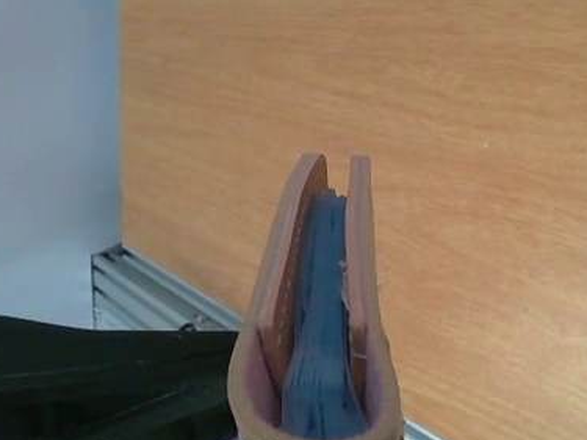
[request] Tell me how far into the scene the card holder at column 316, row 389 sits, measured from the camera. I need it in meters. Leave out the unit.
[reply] 0.065
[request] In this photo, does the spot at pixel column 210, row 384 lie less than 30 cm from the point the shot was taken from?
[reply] yep
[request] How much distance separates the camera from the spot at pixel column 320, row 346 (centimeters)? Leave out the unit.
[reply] 7.1
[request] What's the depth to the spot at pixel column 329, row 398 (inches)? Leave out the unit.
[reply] 2.5
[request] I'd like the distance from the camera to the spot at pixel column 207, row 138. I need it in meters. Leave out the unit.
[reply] 0.565
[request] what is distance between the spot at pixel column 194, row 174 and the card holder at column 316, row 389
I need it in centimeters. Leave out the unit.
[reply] 53.8
